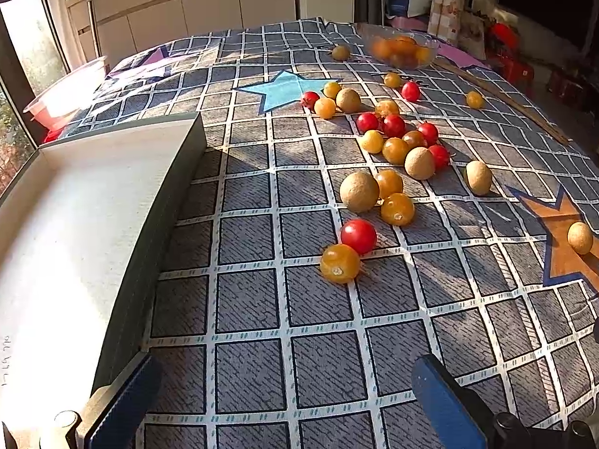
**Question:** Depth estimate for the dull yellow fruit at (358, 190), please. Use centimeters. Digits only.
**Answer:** 18.0

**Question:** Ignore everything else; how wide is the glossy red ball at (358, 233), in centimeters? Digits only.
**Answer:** 2.1

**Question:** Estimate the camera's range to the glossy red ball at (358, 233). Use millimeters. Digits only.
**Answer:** 165

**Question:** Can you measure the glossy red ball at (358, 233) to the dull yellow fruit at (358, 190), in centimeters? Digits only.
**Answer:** 3.2

